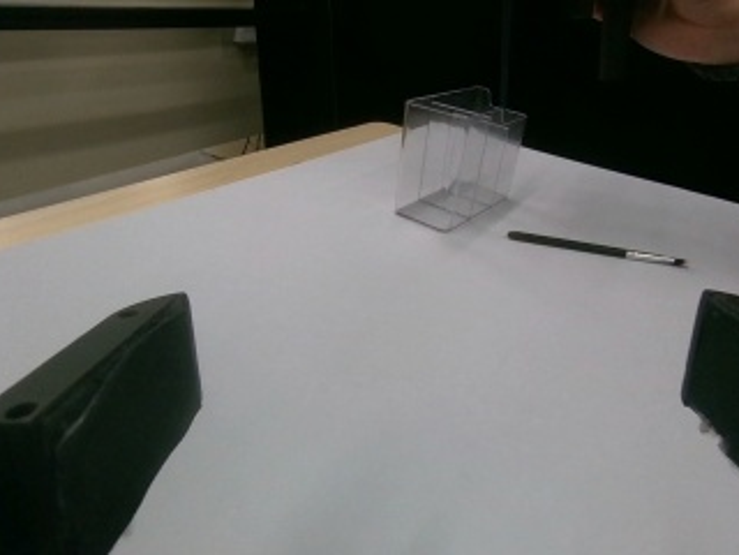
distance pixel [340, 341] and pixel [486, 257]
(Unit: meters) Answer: 0.162 metres.
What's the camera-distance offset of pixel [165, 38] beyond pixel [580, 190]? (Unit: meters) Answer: 0.954 metres.
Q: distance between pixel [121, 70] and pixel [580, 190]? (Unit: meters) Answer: 1.386 metres.
